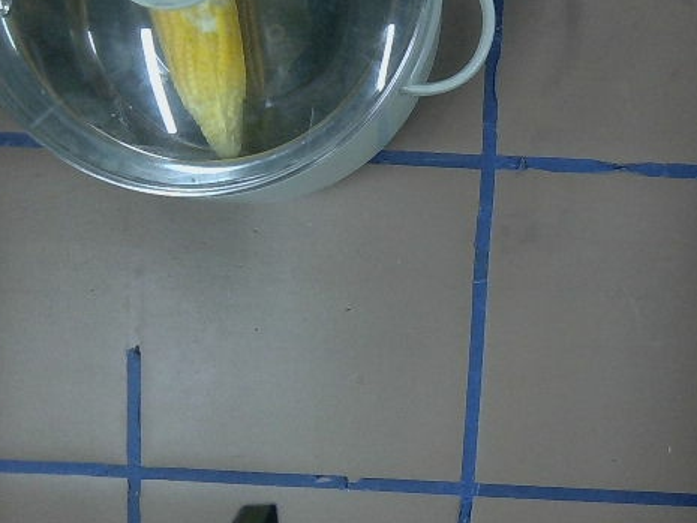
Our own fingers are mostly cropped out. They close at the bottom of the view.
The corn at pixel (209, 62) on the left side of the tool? yes
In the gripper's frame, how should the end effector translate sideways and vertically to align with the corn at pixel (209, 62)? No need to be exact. 0.14 meters to the left, 0.15 meters up
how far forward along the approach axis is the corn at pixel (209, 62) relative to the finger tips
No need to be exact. approx. 0.25 meters
